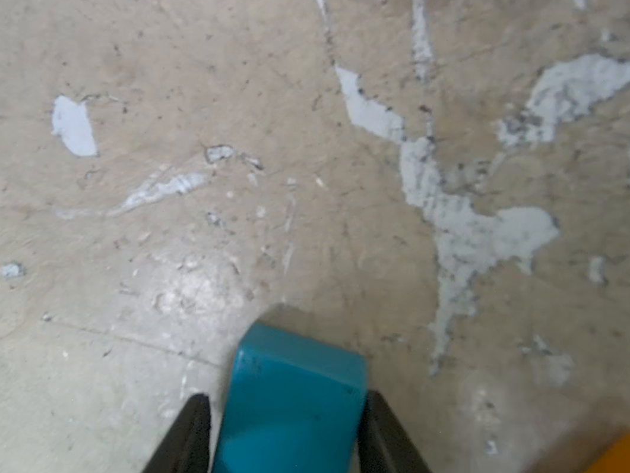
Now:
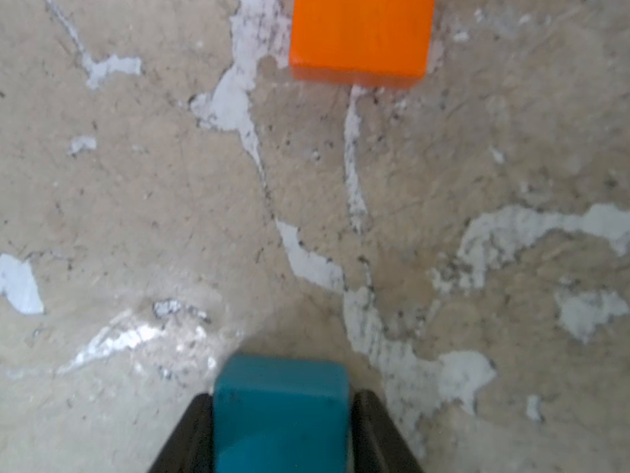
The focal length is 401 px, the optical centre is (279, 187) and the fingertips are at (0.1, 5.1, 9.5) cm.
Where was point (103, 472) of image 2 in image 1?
[146, 315]
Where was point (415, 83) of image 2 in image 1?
out of view
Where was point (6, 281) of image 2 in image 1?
[62, 123]
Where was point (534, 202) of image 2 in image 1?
[615, 52]
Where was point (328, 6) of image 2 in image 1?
out of view
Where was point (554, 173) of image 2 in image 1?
out of view
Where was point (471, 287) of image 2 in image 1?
[538, 141]
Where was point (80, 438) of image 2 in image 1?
[126, 280]
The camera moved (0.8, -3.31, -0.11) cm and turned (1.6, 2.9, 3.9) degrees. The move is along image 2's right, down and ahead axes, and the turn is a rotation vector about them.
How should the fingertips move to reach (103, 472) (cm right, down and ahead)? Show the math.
Same point in image 1: (146, 315)
Lens distortion: small
Without the rotation = (146, 315) rotated by (-1.6, -2.9, -3.9) degrees = (131, 340)
Disparity in y = 340 - 472 = -132 px
Pixels from centre = 340 - 187 = 153 px
Depth = (focal length * move down - pixels from centre * move ahead) / disparity = (401 * (-3.31) - 153 * (-0.11)) / (-132) = (-1327.31 - (-16.83)) / (-132) = -1310.48 / (-132) = 9.9 cm
Right of the camera ≈ -4.4 cm
Down from the camera ≈ 6.6 cm
Offset = (right, down, depth) - fingertips = (-4.4, 6.6, 9.9) - (0.1, 5.1, 9.5) = (-4.5, 1.5, 0.4) cm
Would closing now pinch that exact spot? maybe
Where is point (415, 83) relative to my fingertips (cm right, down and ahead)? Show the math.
Same point in image 1: out of view, so can't triangulate
Estimated depth ≈ 8.9 cm
Right of the camera = (x - centre x) * depth / focal length = (415 - 279) * 8.9 / 401 = 3.0 cm
Down from the camera = (y - centre y) * depth / focal length = (83 - 187) * 8.9 / 401 = -2.3 cm
Offset = (right, down, depth) - fingertips = (3.0, -2.3, 8.9) - (0.1, 5.1, 9.5) = (2.9, -7.4, -0.6) cm
Would closing now pinch that exact spot? no
